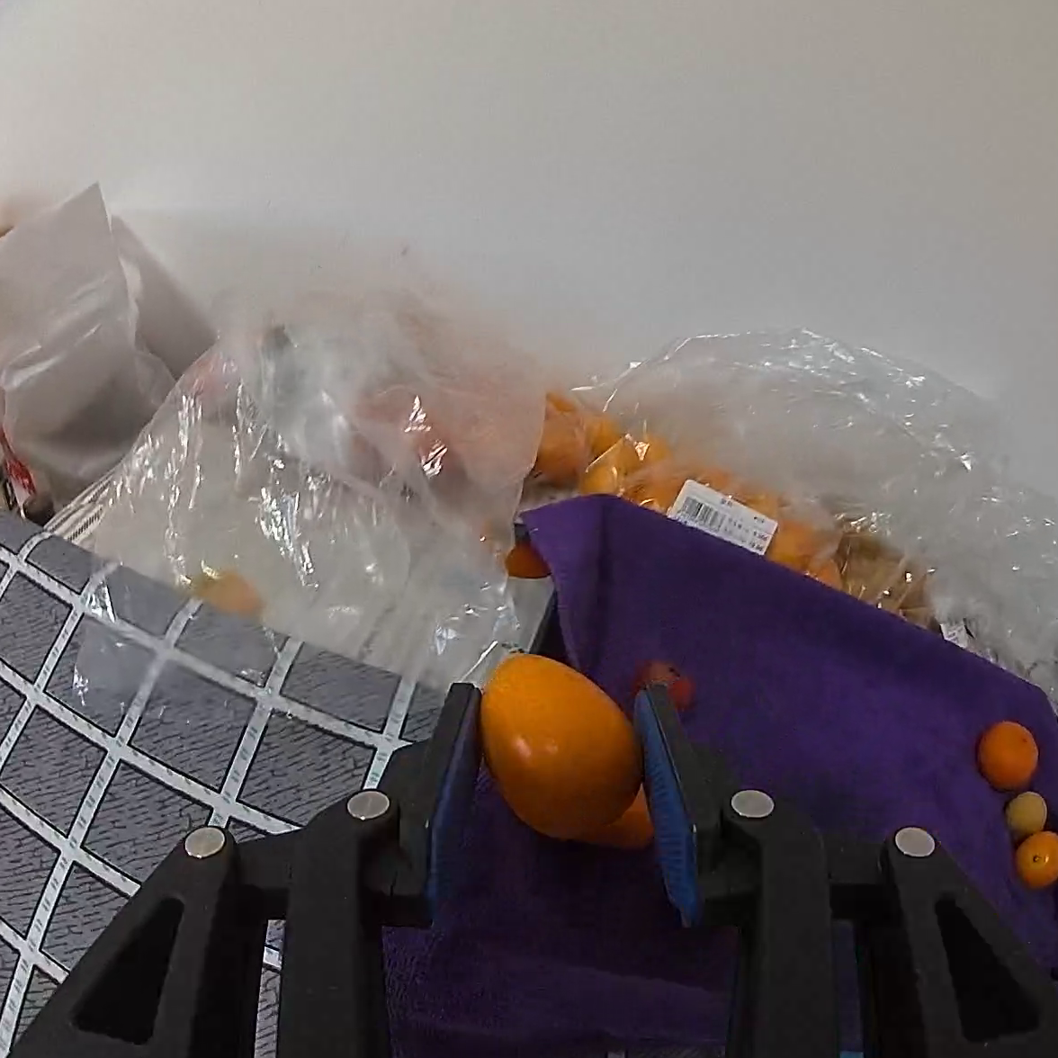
**Question:** How much is the width of the orange at pixel (559, 748)?
(A) 8 cm
(B) 3 cm
(C) 5 cm
**Answer:** B

**Question:** What's the distance to the purple towel at pixel (834, 707) from the camera position?
(A) 33 cm
(B) 47 cm
(C) 24 cm
(D) 17 cm
**Answer:** C

**Question:** how far the orange at pixel (559, 748) from the purple towel at pixel (834, 707)
(A) 12 cm
(B) 7 cm
(C) 19 cm
(D) 32 cm
**Answer:** C

**Question:** What's the depth of the orange at pixel (559, 748) in this frame?
(A) 5 cm
(B) 18 cm
(C) 3 cm
(D) 10 cm
**Answer:** D

